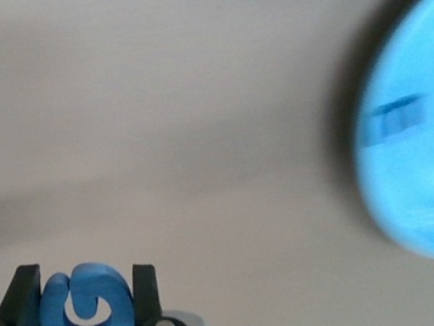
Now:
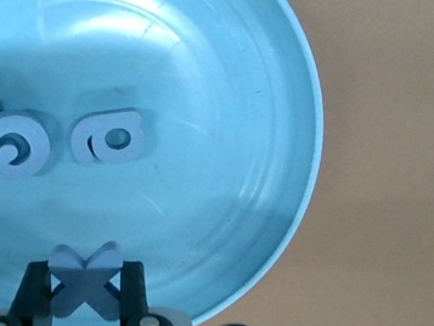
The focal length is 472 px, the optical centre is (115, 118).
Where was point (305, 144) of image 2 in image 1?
out of view
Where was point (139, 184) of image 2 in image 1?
out of view
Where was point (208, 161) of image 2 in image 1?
out of view
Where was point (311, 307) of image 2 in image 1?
out of view
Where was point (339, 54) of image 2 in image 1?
out of view
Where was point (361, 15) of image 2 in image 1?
out of view
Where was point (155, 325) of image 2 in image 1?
on the gripper
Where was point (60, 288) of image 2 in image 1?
on the gripper
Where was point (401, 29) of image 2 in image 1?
out of view
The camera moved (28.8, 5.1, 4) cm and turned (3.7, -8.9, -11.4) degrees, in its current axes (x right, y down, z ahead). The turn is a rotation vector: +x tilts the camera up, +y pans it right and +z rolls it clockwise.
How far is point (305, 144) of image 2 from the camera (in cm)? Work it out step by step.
Same point in image 1: out of view, so can't triangulate
Estimated depth ~ 19.9 cm
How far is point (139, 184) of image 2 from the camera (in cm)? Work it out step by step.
Same point in image 1: out of view, so can't triangulate
Estimated depth ~ 22.3 cm
